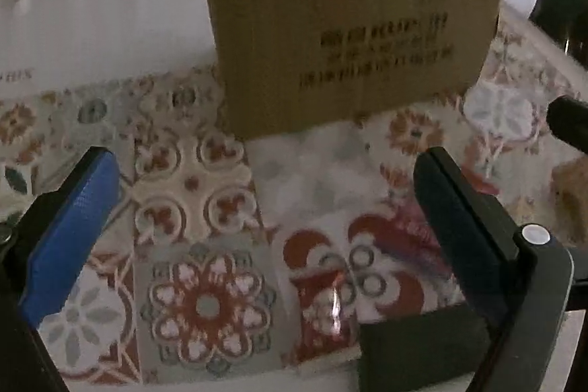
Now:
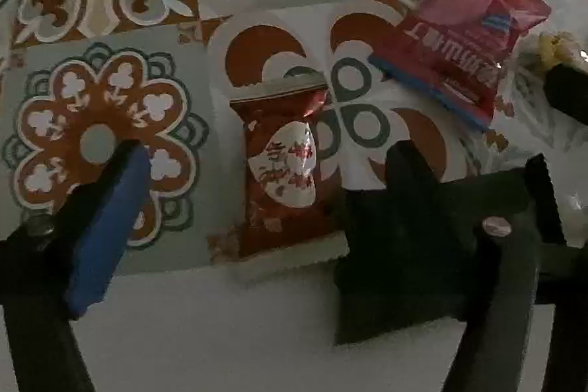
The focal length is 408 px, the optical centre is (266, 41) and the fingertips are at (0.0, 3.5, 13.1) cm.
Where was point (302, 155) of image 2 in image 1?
[332, 306]
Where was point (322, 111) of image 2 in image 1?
[343, 280]
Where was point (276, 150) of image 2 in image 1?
[317, 304]
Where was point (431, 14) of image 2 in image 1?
[413, 208]
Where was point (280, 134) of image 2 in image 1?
[319, 296]
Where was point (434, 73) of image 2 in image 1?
[415, 248]
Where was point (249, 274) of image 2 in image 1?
[305, 372]
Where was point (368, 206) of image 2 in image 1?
[373, 330]
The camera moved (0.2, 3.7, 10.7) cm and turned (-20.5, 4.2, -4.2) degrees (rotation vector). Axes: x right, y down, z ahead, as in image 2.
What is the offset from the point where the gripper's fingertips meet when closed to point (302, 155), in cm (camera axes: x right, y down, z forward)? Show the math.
In image 1: (332, 306)
Lens distortion: too large to triangulate
Depth by eye ≈ 12.0 cm
Right of the camera = (x − centre x) × depth / focal length = (302 − 266) × 12.0 / 408 = 1.1 cm
Down from the camera = (y − centre y) × depth / focal length = (155 − 41) × 12.0 / 408 = 3.4 cm
From the fingertips = (right, down, depth) − fingertips = (1.1, 3.4, 12.0) − (0.0, 3.5, 13.1) = (1.1, -0.1, -1.1) cm
Is that point where the fingertips would close? yes
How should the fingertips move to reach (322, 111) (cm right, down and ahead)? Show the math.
In image 1: (343, 280)
Lens distortion: too large to triangulate
Depth by eye ≈ 14.6 cm
Right of the camera = (x − centre x) × depth / focal length = (322 − 266) × 14.6 / 408 = 2.0 cm
Down from the camera = (y − centre y) × depth / focal length = (111 − 41) × 14.6 / 408 = 2.5 cm
From the fingertips = (right, down, depth) − fingertips = (2.0, 2.5, 14.6) − (0.0, 3.5, 13.1) = (2.0, -1.0, 1.5) cm
Is that point where the fingertips would close? no
